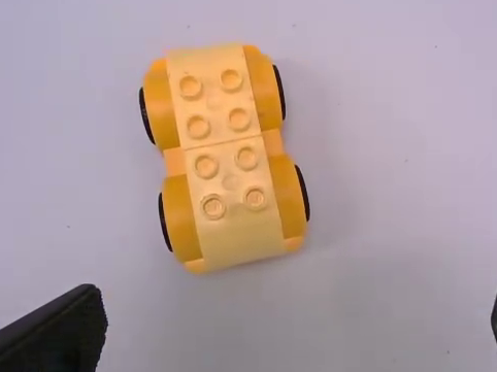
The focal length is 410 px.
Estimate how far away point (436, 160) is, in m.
0.207
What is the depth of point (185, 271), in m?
0.183
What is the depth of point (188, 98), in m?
0.155
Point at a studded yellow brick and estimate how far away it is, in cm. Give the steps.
Location: (233, 199)
Endpoints: (197, 49), (246, 262)
Apparent size = sqrt((246 - 197)**2 + (262 - 49)**2) = 219 px
True size ~ 8.9 cm
Distance from the camera = focal length * true size / apparent size = 410 * 8.9 / 219 = 16.7 cm
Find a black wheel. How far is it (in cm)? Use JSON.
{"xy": [301, 182], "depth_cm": 17.1}
